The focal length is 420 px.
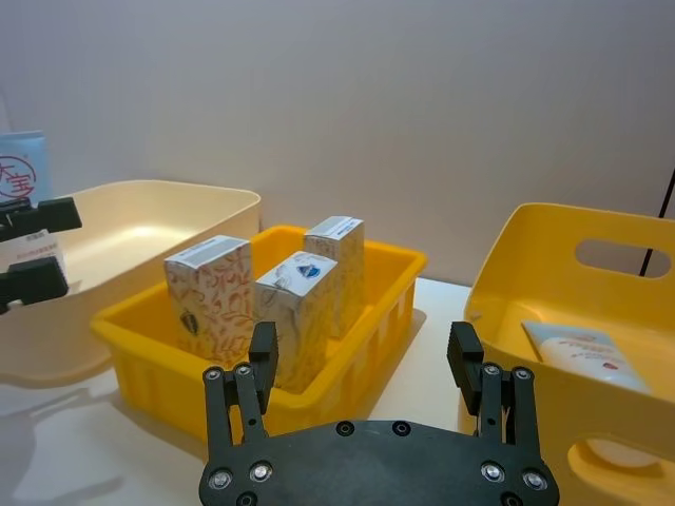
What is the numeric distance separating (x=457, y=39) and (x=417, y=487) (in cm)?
43.1

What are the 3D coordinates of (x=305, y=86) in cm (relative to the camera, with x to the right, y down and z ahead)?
(-4.1, -19.9, 49.5)

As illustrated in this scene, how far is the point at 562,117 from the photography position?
409 mm

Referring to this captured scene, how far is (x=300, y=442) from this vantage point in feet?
0.383

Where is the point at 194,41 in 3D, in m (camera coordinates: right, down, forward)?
(-0.187, -0.272, 0.529)

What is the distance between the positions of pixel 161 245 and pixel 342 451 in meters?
0.554

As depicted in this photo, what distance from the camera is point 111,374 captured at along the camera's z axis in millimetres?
337

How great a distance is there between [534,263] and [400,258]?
0.488 feet

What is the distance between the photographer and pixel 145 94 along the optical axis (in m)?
0.591

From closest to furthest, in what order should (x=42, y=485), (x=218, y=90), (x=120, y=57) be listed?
(x=42, y=485) → (x=218, y=90) → (x=120, y=57)

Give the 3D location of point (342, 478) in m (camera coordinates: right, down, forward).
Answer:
(0.001, 0.059, 0.107)

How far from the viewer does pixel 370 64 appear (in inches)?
18.03

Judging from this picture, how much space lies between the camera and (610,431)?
0.579 ft

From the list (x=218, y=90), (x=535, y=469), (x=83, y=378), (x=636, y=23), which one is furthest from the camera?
(x=218, y=90)

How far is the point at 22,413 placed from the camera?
297 millimetres

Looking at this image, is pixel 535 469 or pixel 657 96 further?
pixel 657 96

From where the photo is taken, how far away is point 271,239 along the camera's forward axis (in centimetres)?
45.4

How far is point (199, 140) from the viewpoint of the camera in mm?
584

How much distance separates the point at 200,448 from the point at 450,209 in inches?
13.98

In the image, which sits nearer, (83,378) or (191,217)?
(83,378)

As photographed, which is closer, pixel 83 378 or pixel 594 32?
pixel 83 378

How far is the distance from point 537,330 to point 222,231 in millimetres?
344

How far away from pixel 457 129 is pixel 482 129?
2.6 centimetres
